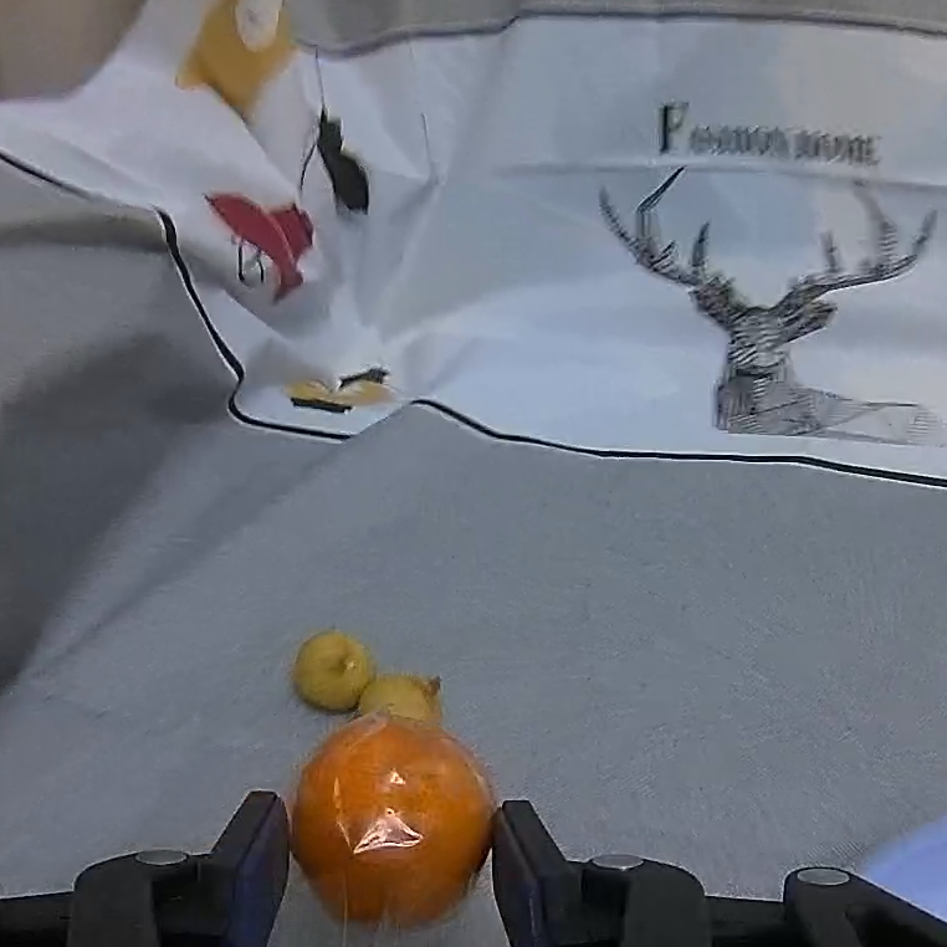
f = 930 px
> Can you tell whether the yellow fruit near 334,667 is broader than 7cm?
no
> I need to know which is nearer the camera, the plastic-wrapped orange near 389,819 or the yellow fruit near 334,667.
The plastic-wrapped orange is closest.
